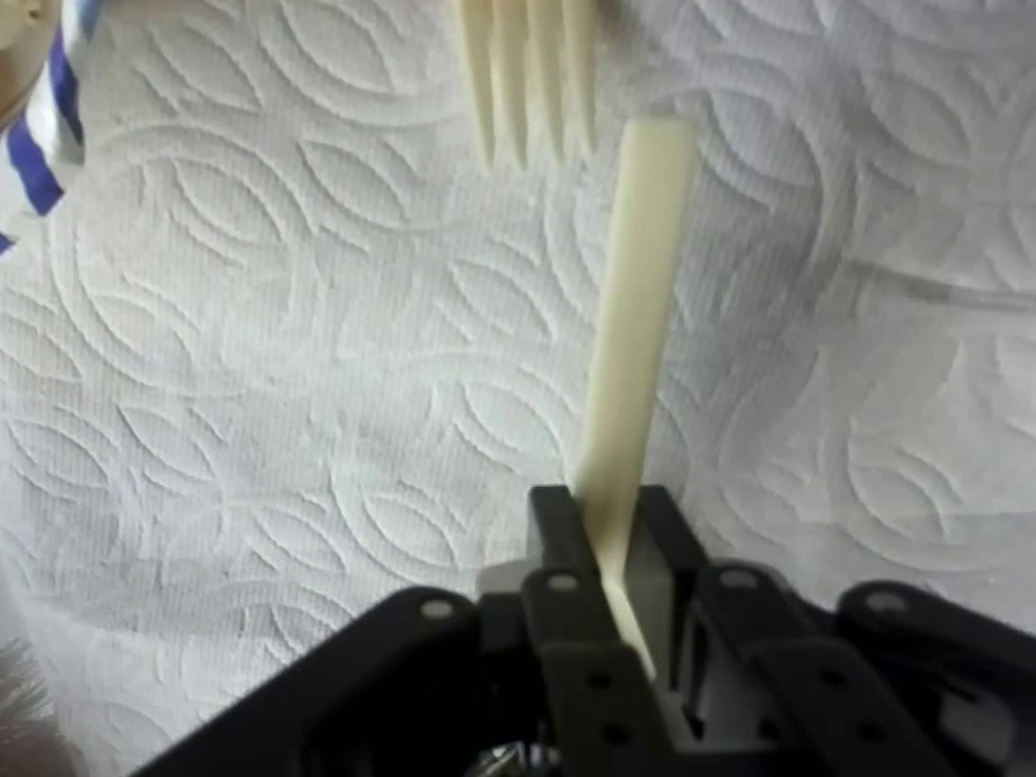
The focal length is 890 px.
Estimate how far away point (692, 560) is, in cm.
13.8
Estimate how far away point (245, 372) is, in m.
0.20
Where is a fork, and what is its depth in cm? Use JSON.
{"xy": [493, 38], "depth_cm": 16.4}
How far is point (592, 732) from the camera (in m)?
0.09
